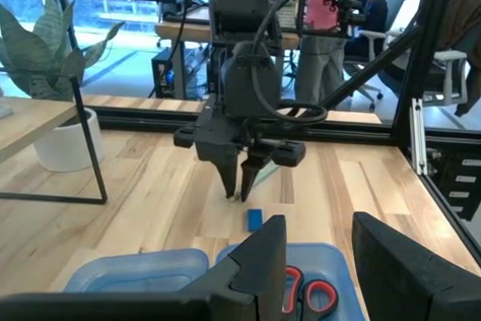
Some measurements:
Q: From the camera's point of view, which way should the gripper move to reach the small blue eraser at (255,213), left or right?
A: Left.
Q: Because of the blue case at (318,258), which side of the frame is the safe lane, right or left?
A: Left.
